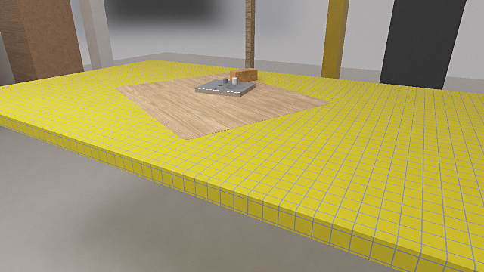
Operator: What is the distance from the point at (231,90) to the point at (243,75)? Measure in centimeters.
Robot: 13.4
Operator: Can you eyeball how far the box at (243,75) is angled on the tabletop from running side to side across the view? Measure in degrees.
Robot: 31
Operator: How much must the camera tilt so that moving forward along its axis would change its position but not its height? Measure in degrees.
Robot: 23
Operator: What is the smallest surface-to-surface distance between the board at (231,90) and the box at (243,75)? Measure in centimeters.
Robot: 1.9
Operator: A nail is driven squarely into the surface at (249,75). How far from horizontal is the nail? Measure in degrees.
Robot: 0
